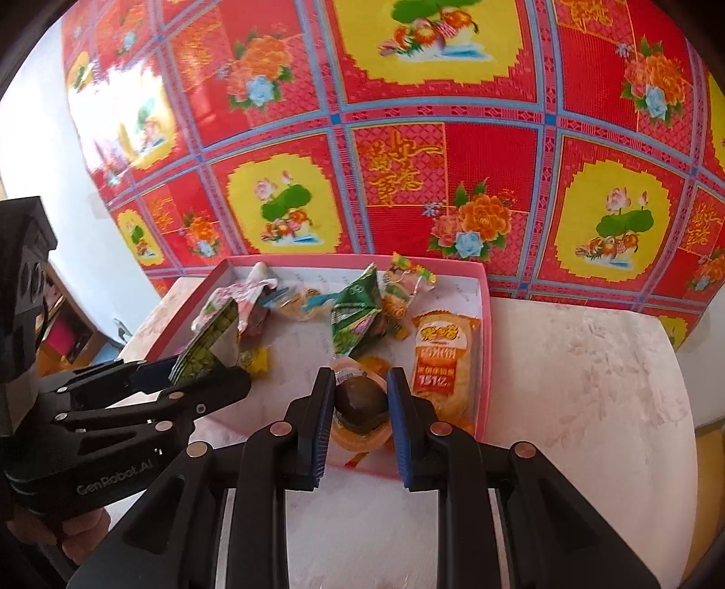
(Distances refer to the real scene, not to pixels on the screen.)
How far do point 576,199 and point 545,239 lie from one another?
4.3cm

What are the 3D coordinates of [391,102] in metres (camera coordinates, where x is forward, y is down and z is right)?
(0.147, -0.132, 0.018)

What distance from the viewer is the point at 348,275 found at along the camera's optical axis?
26.4 centimetres

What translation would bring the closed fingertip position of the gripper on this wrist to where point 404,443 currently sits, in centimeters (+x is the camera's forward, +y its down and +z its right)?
(-5.5, 0.4, 1.1)

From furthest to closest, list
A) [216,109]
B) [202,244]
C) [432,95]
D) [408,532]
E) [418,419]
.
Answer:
1. [202,244]
2. [216,109]
3. [432,95]
4. [408,532]
5. [418,419]

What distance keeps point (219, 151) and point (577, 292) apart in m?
0.351

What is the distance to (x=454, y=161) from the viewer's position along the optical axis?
16.5 centimetres

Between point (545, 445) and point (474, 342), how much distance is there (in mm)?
87

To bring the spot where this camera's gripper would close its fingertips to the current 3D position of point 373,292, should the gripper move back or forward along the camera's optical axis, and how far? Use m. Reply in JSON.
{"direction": "forward", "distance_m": 0.072}

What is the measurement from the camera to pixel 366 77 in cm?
13.7

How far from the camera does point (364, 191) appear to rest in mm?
203

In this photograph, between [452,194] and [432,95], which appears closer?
[432,95]

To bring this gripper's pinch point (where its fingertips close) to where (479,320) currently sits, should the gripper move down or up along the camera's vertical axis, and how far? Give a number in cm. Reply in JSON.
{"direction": "up", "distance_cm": 2.4}

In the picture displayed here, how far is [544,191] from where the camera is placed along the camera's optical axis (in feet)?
0.507

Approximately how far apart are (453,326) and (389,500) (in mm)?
119

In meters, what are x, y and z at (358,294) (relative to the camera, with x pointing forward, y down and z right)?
(0.200, -0.007, -0.004)

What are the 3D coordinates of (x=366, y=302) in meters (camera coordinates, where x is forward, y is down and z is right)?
(0.197, -0.001, 0.002)

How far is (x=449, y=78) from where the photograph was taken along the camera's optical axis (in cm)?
12.4

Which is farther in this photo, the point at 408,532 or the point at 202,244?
the point at 202,244

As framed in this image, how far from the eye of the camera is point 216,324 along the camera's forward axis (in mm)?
130

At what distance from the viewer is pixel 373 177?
19.2cm

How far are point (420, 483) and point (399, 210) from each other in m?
0.188

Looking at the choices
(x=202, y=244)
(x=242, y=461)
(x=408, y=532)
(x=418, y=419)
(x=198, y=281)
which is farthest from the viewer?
(x=198, y=281)

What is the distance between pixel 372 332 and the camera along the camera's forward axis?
0.612 feet

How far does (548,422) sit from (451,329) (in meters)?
0.095

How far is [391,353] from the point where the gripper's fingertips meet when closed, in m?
0.075
